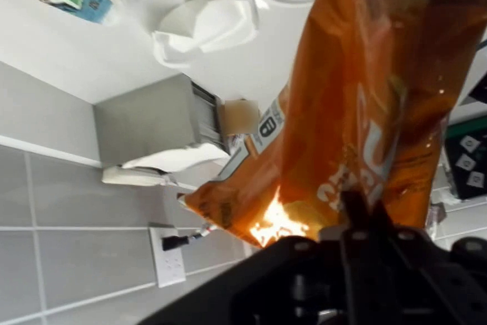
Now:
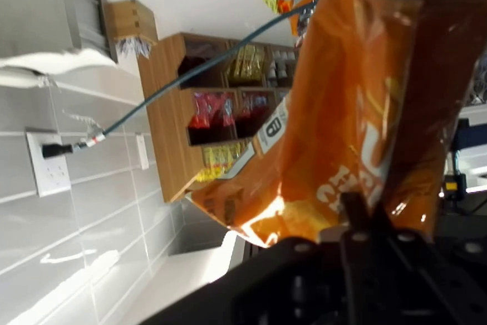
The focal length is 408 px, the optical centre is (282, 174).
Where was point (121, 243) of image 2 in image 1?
out of view
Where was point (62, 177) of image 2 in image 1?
[178, 269]
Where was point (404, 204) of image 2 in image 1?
moved
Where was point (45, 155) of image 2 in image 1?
[164, 248]
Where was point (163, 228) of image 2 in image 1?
hidden
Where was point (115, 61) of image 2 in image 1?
[228, 154]
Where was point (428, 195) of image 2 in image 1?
moved
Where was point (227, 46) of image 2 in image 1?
hidden
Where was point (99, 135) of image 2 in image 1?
[213, 226]
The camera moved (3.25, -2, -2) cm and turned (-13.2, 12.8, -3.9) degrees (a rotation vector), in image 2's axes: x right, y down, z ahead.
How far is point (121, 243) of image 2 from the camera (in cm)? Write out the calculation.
Same point in image 1: out of view, so can't triangulate
Estimated depth ≈ 108.2 cm
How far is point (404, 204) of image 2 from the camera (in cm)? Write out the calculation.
Same point in image 1: it moved, so can't triangulate
Estimated depth ≈ 15.2 cm
